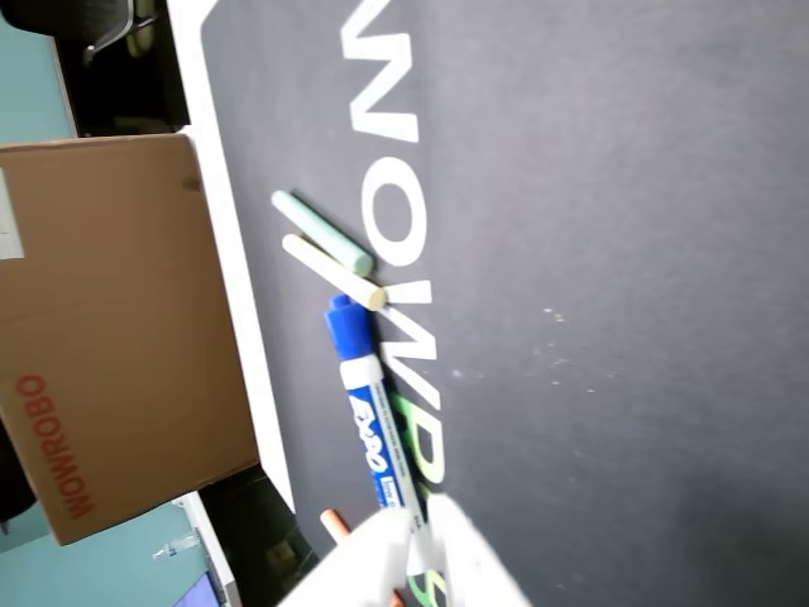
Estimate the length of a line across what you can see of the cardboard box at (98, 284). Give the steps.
Physical size ≈ 41.2 cm
Endpoints: (69, 140), (145, 510)
Size in the image = √((145 − 69)² + (510 − 140)²) = 378 px
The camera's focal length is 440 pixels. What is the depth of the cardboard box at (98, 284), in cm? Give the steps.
Distance from the camera = focal length × physical size / size in the image = 440 × 41.2 / 378 = 48.0 cm
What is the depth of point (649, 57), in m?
0.081
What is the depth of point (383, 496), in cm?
18.7
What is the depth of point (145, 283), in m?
0.466
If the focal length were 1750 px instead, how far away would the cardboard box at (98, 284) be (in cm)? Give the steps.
Distance from the camera = focal length × physical size / size in the image = 1750 × 41.2 / 378 = 190.7 cm
